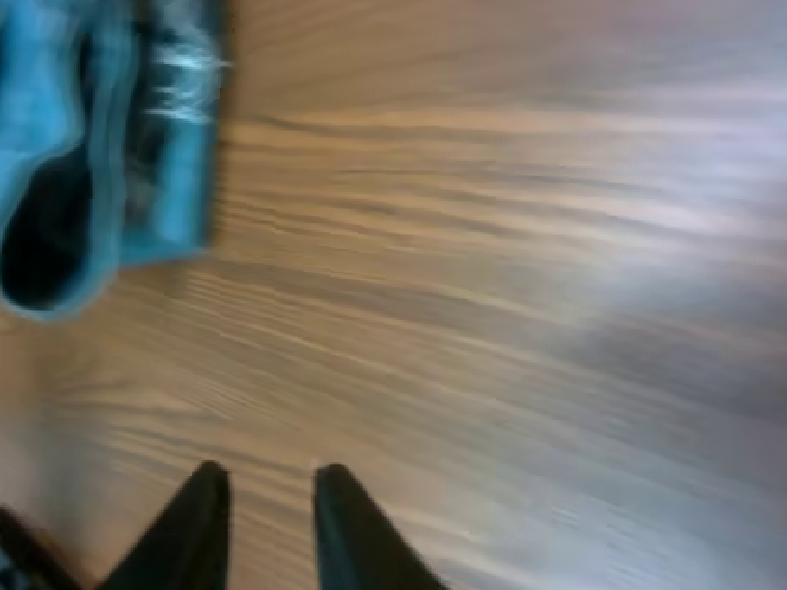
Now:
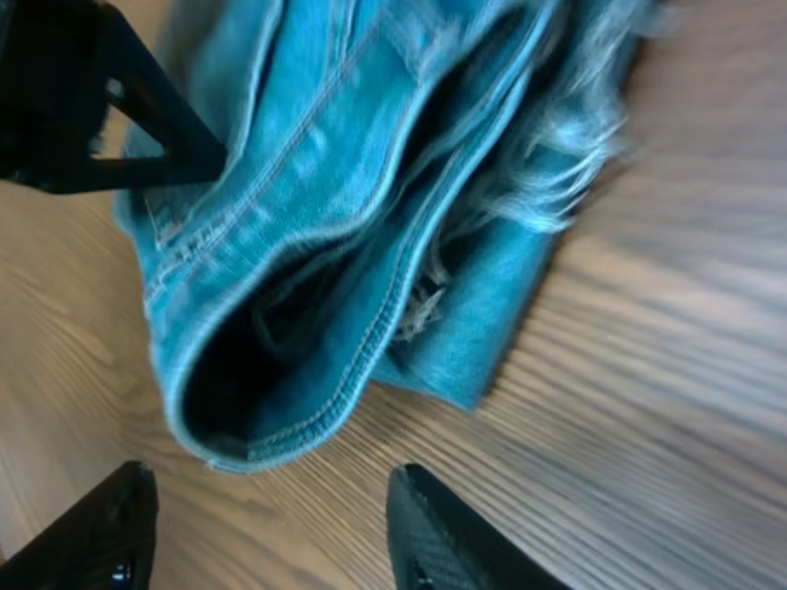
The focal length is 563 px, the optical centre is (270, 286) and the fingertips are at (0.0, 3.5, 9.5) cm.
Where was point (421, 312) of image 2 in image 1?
[151, 194]
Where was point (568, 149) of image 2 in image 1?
[193, 67]
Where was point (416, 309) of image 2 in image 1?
[148, 193]
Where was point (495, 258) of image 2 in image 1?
[174, 147]
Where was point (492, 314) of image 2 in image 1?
[185, 183]
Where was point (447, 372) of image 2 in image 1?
[178, 230]
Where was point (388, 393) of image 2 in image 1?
[163, 265]
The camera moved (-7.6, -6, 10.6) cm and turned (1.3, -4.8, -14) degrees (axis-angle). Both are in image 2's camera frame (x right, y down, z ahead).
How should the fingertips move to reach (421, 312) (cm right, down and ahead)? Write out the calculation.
Match in image 1: (151, 194)
Lens distortion: small
With the camera's turn undone = (151, 194) rotated by (-1.3, 4.8, 14) degrees = (223, 188)
Disparity in x = 223 - 421 = -198 px
Pixels from centre = 223 - 270 = -47 px
Depth = (focal length * move right - pixels from centre * move ahead) / disparity = (563 * (-7.6) - (-47) * 10.6) / (-198) = (-4278.8 - (-498.2)) / (-198) = -3780.6 / (-198) = 19.1 cm
Right of the camera = (x - centre x) * depth / focal length = (421 - 270) * 19.1 / 563 = 5.1 cm
Down from the camera = (y - centre y) * depth / focal length = (312 - 286) * 19.1 / 563 = 0.9 cm
From the fingertips = (right, down, depth) - fingertips = (5.1, 0.9, 19.1) - (0.0, 3.5, 9.5) = (5.1, -2.6, 9.6) cm
Between the fingers? no
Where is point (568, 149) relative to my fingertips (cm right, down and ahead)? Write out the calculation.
Match in image 1: (193, 67)
Lens distortion: small
With the camera's turn undone = (193, 67) rotated by (-1.3, 4.8, 14) degrees = (293, 76)
Disparity in x = 293 - 568 = -275 px
Pixels from centre = 293 - 270 = 23 px
Depth = (focal length * move right - pixels from centre * move ahead) / disparity = (563 * (-7.6) - 23 * 10.6) / (-275) = (-4278.8 - 243.8) / (-275) = -4522.6 / (-275) = 16.4 cm
Right of the camera = (x - centre x) * depth / focal length = (568 - 270) * 16.4 / 563 = 8.7 cm
Down from the camera = (y - centre y) * depth / focal length = (149 - 286) * 16.4 / 563 = -4.0 cm
From the fingertips = (right, down, depth) - fingertips = (8.7, -4.0, 16.4) - (0.0, 3.5, 9.5) = (8.7, -7.5, 6.9) cm
Between the fingers? no
